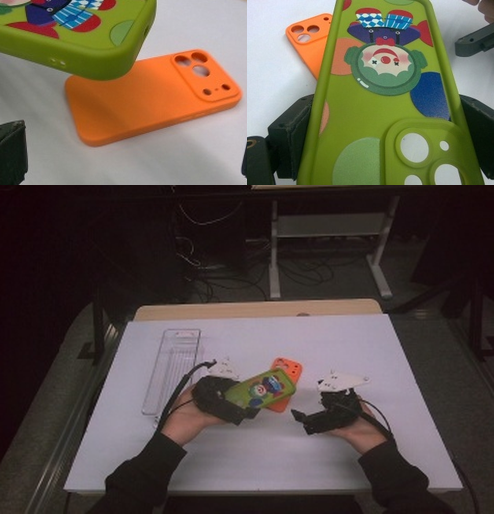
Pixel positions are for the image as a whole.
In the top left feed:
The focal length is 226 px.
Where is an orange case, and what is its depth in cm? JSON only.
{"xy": [152, 98], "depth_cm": 19.5}
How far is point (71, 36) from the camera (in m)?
0.097
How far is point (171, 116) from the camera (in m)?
0.183
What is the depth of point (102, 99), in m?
0.193
